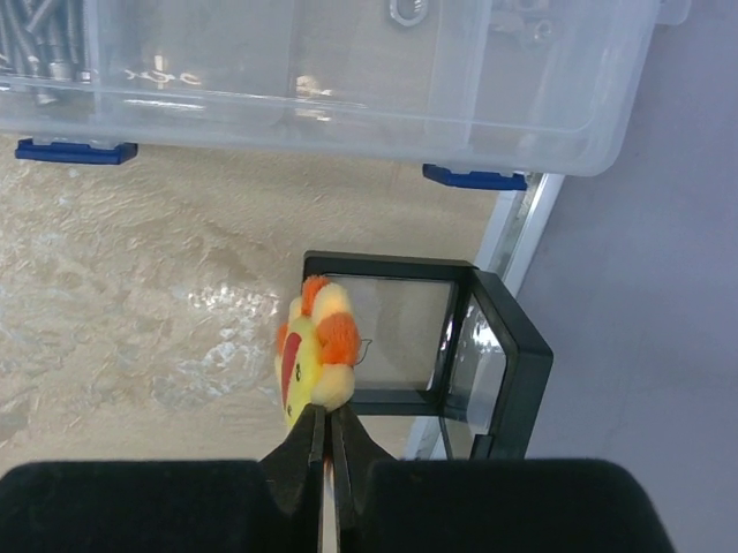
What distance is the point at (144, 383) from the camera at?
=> It's roughly 7.8 in from the lens.
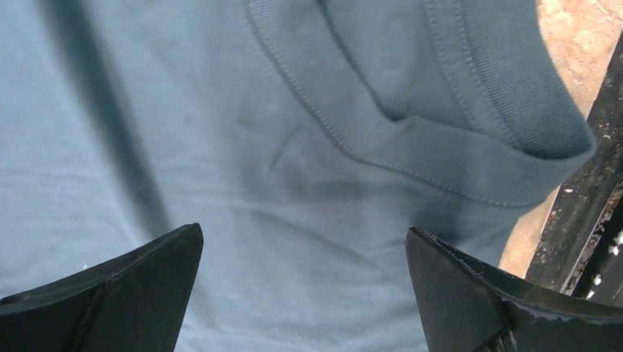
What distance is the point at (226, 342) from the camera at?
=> It's roughly 9.8 in from the lens.
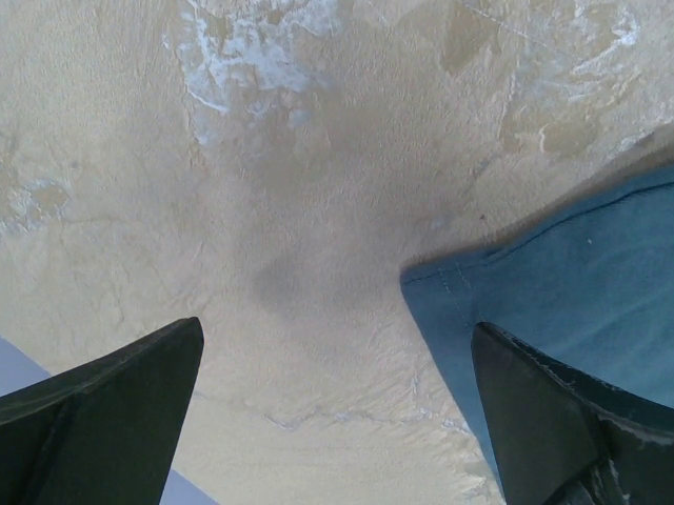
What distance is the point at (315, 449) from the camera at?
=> It's roughly 9.1 in from the lens.
